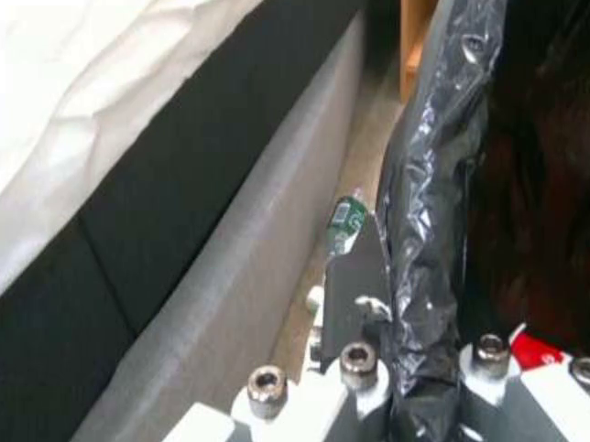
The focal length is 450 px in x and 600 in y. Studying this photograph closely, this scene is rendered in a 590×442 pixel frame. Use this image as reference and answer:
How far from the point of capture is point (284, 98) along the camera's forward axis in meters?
0.56

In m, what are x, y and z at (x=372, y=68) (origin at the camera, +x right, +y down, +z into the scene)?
(0.154, -0.225, 0.878)

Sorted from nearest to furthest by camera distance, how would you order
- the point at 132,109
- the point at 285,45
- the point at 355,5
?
the point at 132,109, the point at 285,45, the point at 355,5

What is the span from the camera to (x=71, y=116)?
25.3 centimetres

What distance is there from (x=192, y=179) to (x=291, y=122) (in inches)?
8.41

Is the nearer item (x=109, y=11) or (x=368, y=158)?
(x=109, y=11)

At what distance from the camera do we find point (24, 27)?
215mm

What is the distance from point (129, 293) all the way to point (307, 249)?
315 millimetres

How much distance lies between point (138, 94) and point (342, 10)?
1.470 ft

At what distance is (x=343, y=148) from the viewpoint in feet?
2.49

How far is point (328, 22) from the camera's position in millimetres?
639

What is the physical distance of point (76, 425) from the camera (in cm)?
34.4

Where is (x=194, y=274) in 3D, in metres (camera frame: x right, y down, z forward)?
(-0.096, 0.039, 0.440)

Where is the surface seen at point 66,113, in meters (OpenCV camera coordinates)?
(-0.121, -0.043, 0.249)

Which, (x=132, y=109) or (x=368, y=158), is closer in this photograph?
(x=132, y=109)

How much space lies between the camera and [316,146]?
2.067ft

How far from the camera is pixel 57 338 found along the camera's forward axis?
12.36 inches

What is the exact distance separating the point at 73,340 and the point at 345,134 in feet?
1.75

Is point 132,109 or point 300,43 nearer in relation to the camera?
point 132,109

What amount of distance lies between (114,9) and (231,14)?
149mm

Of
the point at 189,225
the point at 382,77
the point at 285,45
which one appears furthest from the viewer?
the point at 382,77

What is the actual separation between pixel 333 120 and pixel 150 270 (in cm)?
37.7

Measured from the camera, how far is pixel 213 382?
0.45 metres
